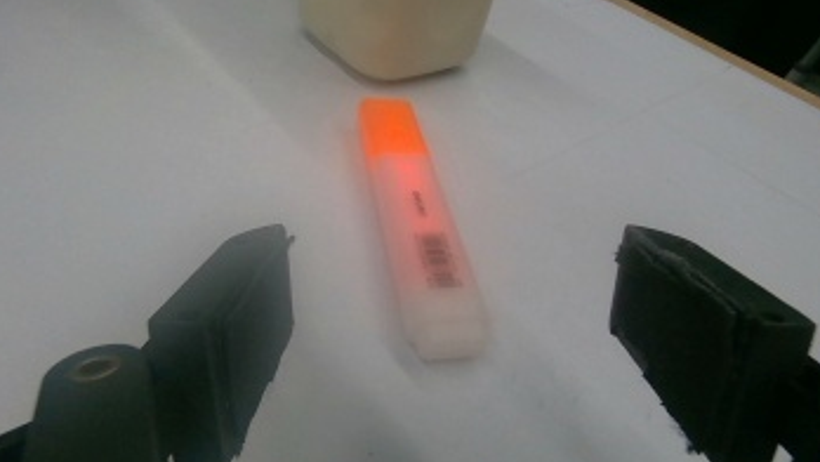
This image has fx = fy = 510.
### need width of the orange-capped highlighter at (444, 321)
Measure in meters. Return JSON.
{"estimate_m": 0.024}

